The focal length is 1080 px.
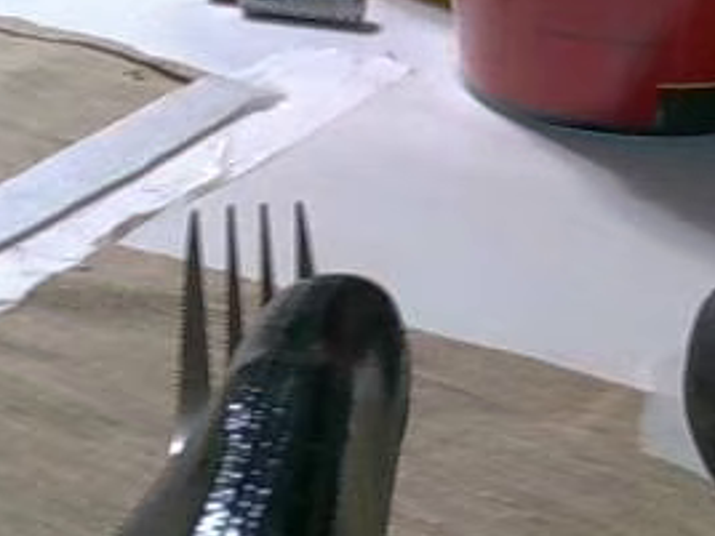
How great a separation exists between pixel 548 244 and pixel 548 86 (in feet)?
0.234

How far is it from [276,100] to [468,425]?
0.546 feet

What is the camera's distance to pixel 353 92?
328 mm

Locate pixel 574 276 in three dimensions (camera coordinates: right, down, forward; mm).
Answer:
(47, 2, 227)

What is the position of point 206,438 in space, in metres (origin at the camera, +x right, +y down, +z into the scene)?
(-0.010, 0.012, 0.074)

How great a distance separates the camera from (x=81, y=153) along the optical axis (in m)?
0.286

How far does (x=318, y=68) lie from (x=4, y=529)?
0.214 metres

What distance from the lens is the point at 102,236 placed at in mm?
247

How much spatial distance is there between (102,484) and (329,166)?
128 mm

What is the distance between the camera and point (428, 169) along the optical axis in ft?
0.916

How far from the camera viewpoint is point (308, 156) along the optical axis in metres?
0.287

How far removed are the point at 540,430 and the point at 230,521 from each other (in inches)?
4.79

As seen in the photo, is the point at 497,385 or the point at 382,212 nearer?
the point at 497,385

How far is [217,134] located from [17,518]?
0.154 metres

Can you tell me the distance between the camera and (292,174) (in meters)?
0.277

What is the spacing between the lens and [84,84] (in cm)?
32.8

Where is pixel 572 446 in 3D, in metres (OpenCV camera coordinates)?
(0.036, 0.030, 0.176)

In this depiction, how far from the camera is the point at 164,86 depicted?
0.327m

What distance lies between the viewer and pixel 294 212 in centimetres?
25.7
